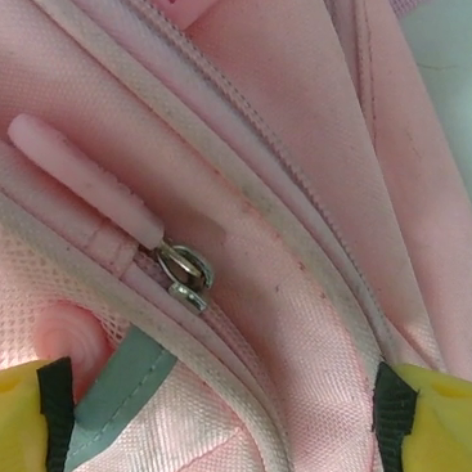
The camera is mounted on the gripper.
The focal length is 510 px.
**What depth would a depth sensor at the camera report for the backpack at column 125, row 134? Use mm. No need to be exact. Reply in plain English.**
About 91mm.

**you need to point at the backpack at column 125, row 134 - up or down in your camera picture? Reply in plain English.**
Up from the camera's view.

**How much do the fingers need to go left or right to get in line with the backpack at column 125, row 134? Use mm. No need to be exact. Reply in plain English.**
Best guess: 18mm left.

